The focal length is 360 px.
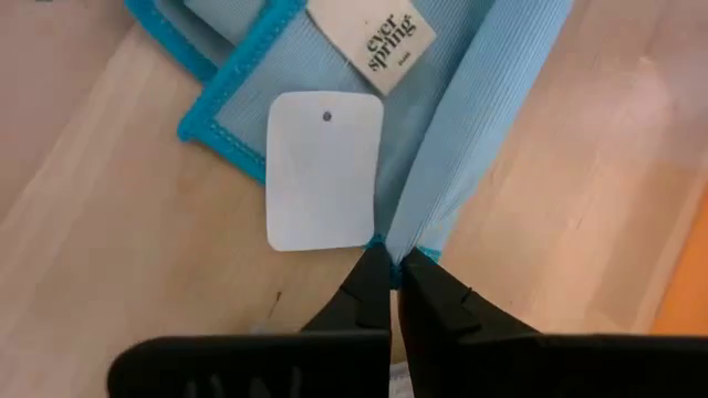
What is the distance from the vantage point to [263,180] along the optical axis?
11.1cm

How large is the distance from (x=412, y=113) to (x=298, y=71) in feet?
0.140

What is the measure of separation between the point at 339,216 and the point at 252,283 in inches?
1.39

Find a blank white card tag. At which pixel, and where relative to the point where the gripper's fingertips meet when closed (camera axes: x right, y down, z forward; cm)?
(322, 171), offset (-2.2, -2.9, 0.9)

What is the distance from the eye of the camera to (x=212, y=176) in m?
0.104

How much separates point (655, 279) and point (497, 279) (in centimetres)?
13.5

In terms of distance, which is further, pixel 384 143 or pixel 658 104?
pixel 658 104

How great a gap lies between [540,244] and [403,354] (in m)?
0.083

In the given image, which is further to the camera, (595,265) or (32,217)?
(595,265)

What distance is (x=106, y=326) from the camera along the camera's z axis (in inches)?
3.81

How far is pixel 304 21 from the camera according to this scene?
11.1 cm

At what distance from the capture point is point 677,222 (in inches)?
8.63

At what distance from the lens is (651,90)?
0.625 feet

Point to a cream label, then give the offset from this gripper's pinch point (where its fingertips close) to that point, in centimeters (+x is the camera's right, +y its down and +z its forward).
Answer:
(381, 41), offset (-0.2, -7.3, 1.0)

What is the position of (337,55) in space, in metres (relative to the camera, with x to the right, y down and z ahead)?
(-0.006, -0.048, 0.117)

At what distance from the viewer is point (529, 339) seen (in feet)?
0.118

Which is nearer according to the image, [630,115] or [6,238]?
[6,238]

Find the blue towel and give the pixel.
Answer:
[486, 122]

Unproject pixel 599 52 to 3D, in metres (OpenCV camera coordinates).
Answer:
(0.115, -0.071, 0.168)

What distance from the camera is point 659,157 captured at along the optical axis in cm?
20.2
